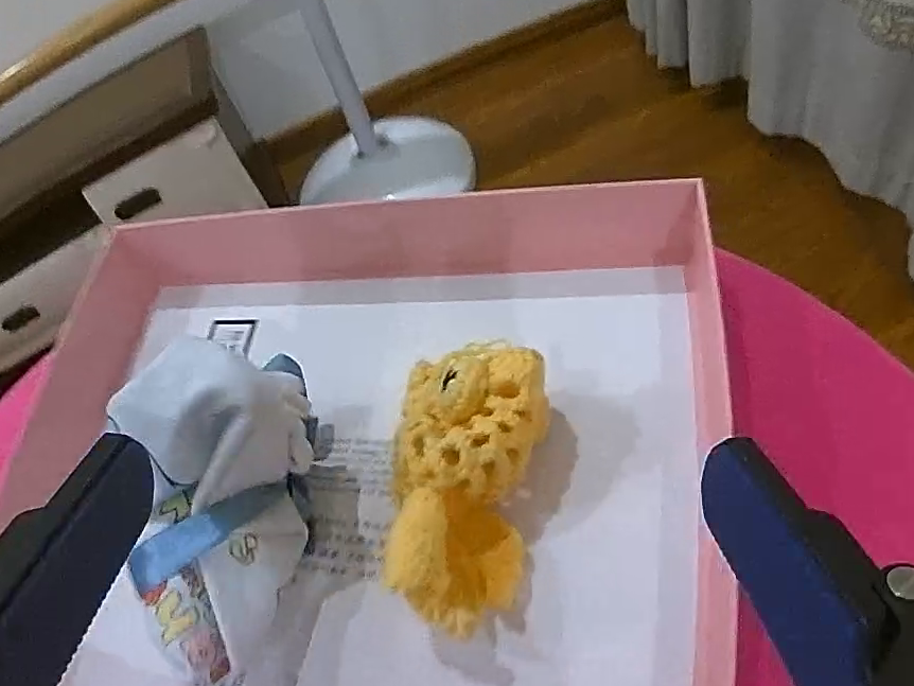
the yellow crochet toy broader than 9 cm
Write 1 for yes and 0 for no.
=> 0
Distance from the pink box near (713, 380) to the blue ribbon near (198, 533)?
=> ~17.9 cm
